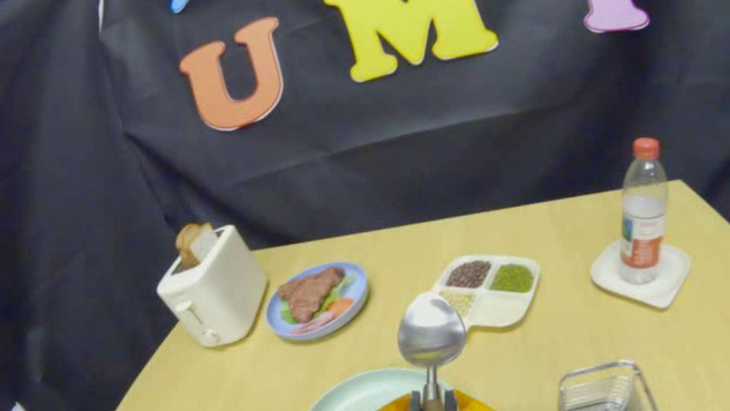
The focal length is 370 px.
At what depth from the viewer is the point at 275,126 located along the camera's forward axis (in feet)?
3.165

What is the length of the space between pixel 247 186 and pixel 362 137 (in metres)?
0.373

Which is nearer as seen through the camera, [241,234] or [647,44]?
[647,44]

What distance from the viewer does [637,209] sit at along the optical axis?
0.360 m

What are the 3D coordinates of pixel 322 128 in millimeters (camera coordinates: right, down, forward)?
(-116, -225, 940)

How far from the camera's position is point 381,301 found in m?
0.595

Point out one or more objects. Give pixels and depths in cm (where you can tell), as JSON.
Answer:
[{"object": "spoon", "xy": [430, 334]}, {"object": "plate", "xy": [345, 403], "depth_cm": 39.3}]

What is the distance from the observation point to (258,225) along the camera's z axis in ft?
3.516

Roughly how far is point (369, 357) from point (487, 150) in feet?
2.015

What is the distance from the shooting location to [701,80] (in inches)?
22.25

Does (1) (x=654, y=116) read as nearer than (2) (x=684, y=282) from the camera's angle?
No

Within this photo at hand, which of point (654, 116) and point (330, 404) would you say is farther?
point (654, 116)

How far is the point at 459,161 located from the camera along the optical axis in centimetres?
88.0

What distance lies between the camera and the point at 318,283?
0.654 m

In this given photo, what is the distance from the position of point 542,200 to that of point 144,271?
4.057 ft

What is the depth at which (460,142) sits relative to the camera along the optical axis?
2.827ft

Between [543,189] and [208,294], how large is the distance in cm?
79.2

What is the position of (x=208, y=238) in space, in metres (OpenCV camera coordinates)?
(-0.307, 0.065, 0.670)
